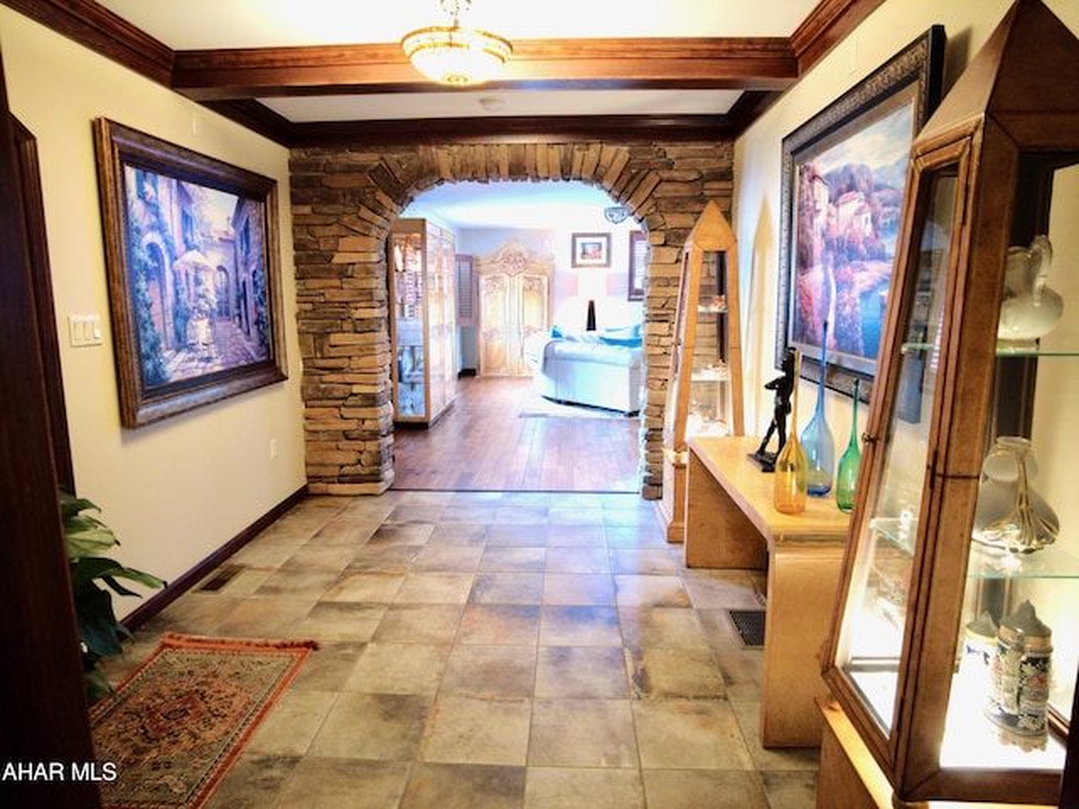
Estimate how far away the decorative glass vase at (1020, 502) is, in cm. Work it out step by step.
Edges: (1015, 436), (1015, 553)
Real size ~ 20.4 cm
Size in the image = 553 - 436 = 117 px
Focal length ~ 670 px
Distance from the camera = focal length * real size / size in the image = 670 * 20.4 / 117 = 116.8 cm
